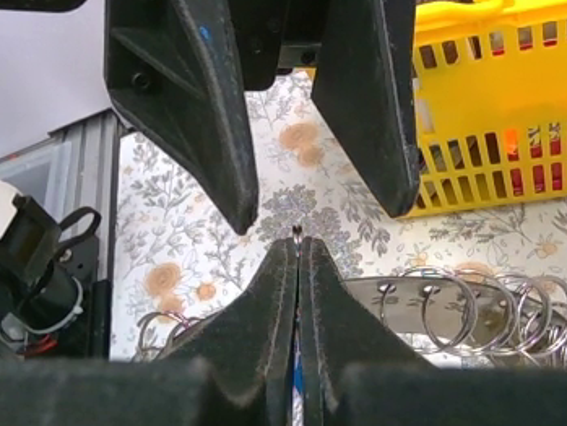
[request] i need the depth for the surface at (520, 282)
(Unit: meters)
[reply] Measured from the camera, the surface at (520, 282) is 0.520 m away.
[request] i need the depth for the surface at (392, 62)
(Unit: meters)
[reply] Measured from the camera, the surface at (392, 62) is 0.181 m away.
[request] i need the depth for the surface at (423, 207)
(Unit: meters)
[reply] Measured from the camera, the surface at (423, 207) is 0.578 m away.
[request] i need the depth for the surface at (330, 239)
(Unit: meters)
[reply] Measured from the camera, the surface at (330, 239) is 0.615 m away.
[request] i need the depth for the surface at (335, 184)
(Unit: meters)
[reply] Measured from the camera, the surface at (335, 184) is 0.660 m away.
